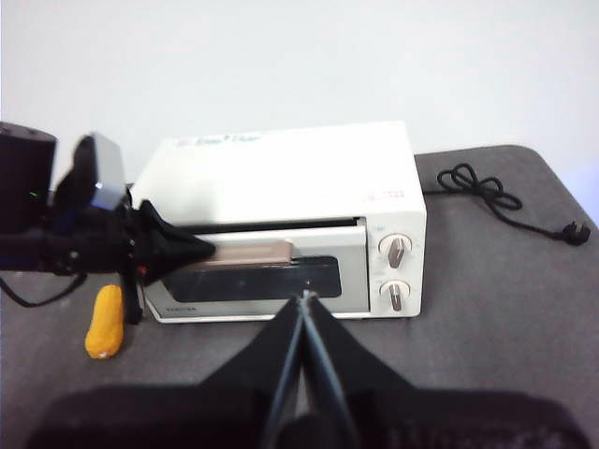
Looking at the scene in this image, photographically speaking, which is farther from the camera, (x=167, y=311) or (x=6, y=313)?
(x=6, y=313)

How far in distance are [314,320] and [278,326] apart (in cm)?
1.0

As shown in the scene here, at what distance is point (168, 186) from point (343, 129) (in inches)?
9.77

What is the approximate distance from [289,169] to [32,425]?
44.6cm

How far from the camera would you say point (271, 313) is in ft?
1.856

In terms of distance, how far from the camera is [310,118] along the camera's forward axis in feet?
2.754

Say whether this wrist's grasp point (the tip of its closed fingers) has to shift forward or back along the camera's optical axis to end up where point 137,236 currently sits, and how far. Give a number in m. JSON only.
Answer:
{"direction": "forward", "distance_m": 0.261}

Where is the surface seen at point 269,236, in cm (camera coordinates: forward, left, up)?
(45.2, 4.1, -1.4)

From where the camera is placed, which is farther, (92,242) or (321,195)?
(321,195)

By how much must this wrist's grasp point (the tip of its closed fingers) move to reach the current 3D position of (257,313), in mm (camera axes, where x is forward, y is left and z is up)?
(433, 66, -96)

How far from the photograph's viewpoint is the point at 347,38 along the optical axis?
74.6cm

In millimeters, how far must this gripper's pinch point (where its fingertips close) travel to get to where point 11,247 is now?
307

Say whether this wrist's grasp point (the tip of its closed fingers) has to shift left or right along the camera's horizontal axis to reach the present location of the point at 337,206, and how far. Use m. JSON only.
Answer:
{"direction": "right", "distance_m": 0.033}

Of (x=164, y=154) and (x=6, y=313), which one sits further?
(x=6, y=313)

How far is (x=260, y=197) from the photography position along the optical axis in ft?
1.602

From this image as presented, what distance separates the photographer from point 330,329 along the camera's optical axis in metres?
0.104

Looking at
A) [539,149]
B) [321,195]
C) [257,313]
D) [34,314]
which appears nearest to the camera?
[321,195]

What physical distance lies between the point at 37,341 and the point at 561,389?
0.692m

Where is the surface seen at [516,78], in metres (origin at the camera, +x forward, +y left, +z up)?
(0.785, -0.387, 0.269)

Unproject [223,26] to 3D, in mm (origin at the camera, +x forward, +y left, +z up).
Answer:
(735, 145, 341)

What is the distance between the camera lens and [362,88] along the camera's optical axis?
80.1 cm

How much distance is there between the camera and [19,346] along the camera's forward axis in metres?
0.610

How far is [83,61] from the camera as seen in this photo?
30.48 inches

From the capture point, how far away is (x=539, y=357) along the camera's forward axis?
516mm

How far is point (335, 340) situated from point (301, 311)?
19 millimetres

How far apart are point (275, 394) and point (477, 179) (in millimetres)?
744

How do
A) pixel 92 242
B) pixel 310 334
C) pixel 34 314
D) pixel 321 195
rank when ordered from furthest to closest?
pixel 34 314 → pixel 321 195 → pixel 92 242 → pixel 310 334
